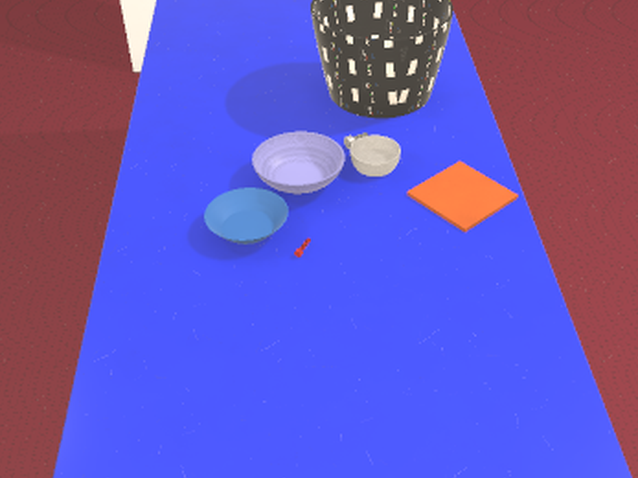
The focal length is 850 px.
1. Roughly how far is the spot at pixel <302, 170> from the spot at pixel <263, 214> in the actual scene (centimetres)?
10.5
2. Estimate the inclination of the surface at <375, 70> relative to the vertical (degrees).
10
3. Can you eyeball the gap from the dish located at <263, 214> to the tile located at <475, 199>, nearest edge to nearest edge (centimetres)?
16.6
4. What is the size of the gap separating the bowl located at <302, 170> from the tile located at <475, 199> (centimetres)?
9.3
